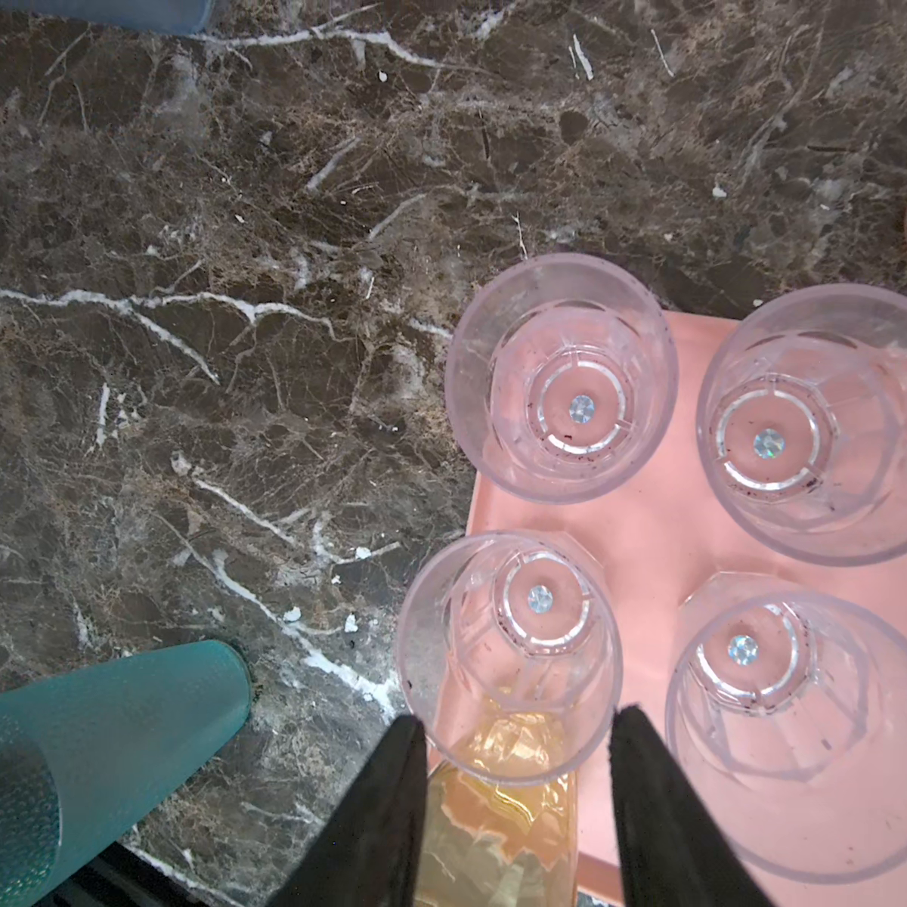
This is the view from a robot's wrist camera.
Is the frosted whitish dimpled tumbler at (x=562, y=351) located more than 4 cm to one side of the gripper's pointing line? (Y/N)
N
Is it at most 35 cm in a straight line from the gripper's fingertips to the salmon-pink rectangular tray at (x=658, y=530)? (Y/N)
Y
Would a 15 cm advance of the gripper leave its fingertips short of the spot where they're even with the frosted whitish dimpled tumbler at (x=562, y=351)? (Y/N)
Y
